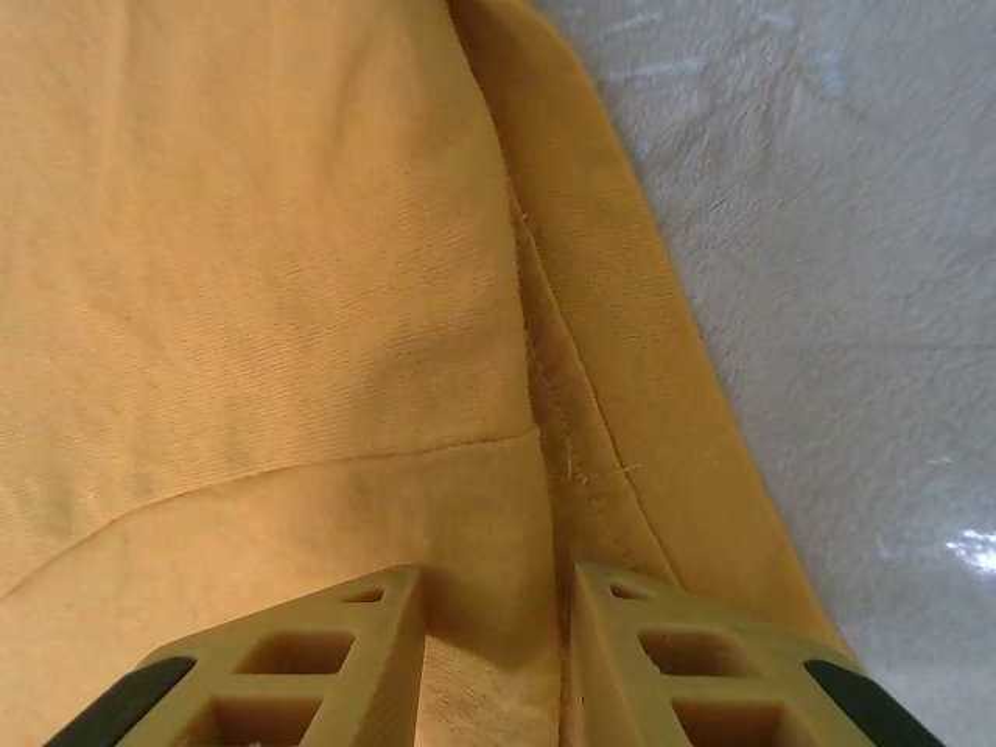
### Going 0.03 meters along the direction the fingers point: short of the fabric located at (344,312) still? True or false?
false

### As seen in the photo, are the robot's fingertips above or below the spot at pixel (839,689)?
above

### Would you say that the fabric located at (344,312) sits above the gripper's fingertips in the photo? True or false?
true

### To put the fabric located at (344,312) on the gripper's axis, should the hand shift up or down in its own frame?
up

